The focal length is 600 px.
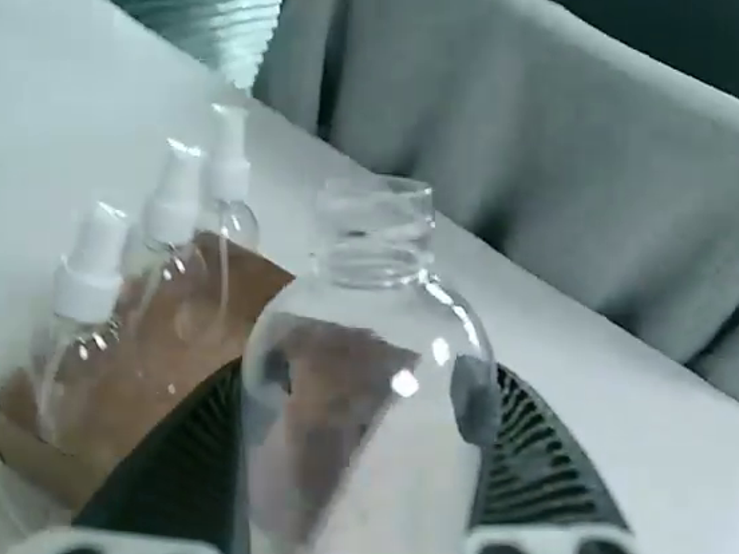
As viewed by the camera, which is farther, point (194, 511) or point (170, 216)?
point (170, 216)

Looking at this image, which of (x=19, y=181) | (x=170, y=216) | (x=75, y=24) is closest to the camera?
(x=170, y=216)

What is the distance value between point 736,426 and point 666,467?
0.320 ft

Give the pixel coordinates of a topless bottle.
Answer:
[359, 340]

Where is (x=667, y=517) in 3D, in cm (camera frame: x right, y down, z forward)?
(19.0, 15.3, 38.3)

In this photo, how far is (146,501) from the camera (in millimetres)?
84

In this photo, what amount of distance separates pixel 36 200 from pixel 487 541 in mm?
410

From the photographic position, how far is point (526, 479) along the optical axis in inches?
3.58

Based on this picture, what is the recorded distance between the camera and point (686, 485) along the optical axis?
0.406 meters

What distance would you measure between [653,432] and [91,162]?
1.478ft

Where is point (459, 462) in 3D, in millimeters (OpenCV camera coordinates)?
(15, 31, 101)

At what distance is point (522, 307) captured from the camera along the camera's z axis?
483mm

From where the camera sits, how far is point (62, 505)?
282 mm

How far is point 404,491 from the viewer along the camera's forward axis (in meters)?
0.100

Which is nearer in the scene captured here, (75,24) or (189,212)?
(189,212)

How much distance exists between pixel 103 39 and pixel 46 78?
3.51 inches

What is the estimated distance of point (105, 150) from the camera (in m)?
0.457

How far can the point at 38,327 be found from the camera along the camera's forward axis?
0.341 metres
